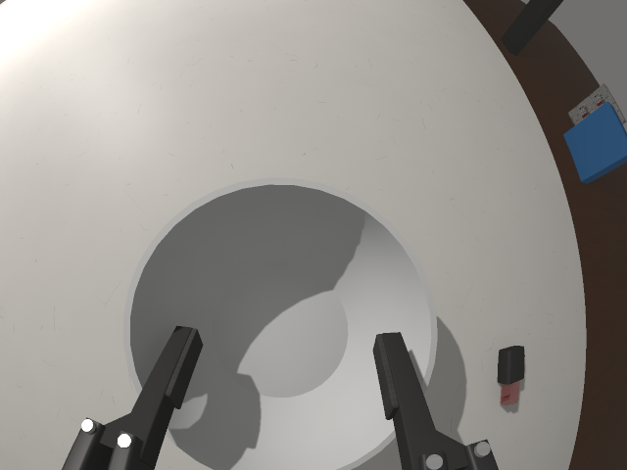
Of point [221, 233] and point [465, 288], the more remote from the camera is point [465, 288].
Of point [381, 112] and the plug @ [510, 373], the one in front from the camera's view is the plug @ [510, 373].
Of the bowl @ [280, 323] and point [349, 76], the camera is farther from point [349, 76].
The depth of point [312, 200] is 4.3 inches.
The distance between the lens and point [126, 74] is 5.9 inches.
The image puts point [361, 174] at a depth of 6.0 inches.
